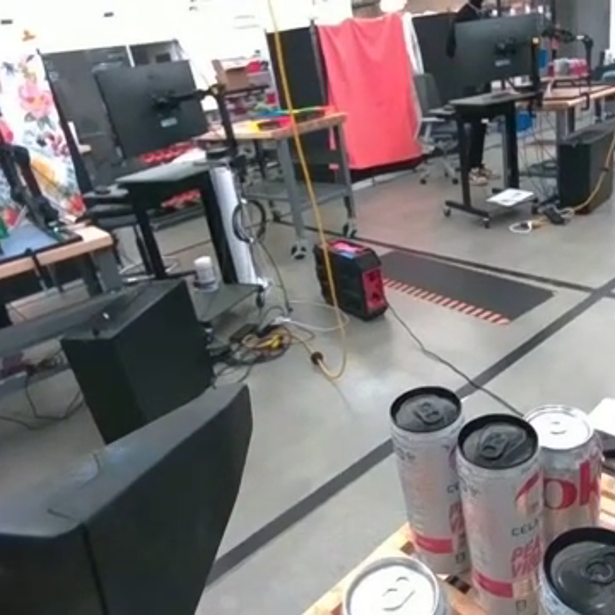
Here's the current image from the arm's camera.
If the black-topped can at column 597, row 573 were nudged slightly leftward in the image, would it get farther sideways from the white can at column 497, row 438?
no
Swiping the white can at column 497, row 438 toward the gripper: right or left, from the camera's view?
left
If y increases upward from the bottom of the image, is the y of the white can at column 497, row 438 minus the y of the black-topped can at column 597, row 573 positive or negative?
positive
